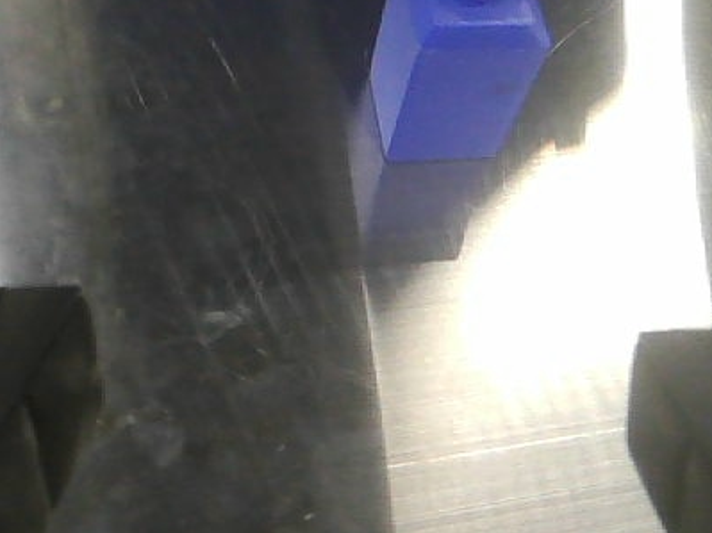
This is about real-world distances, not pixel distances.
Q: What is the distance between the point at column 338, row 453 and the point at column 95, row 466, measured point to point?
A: 72 mm or so.
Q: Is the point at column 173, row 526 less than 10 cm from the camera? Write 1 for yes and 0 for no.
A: 0
